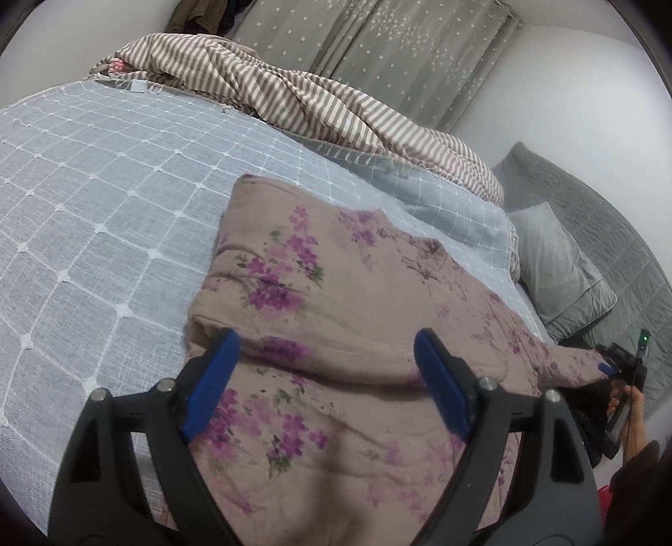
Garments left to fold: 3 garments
**Which has the lower depth value, the striped blanket at column 273, row 91 or the light blue checked cover at column 105, row 218?**
The light blue checked cover

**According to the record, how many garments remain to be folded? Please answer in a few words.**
3 garments remain.

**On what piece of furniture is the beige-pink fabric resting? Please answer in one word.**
Bed

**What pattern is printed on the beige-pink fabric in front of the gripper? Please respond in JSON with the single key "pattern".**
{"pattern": "floral"}

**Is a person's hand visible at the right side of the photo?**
Yes, a person's hand is visible at the right side.

**How far into the scene is the surface at column 482, row 135, counting from the camera? No need to be exact.**
Approximately 167 centimeters

**Please report how much more distance separates the camera from the surface at column 542, row 339 than from the surface at column 145, row 297. No need to be exact.**
Approximately 41 centimeters

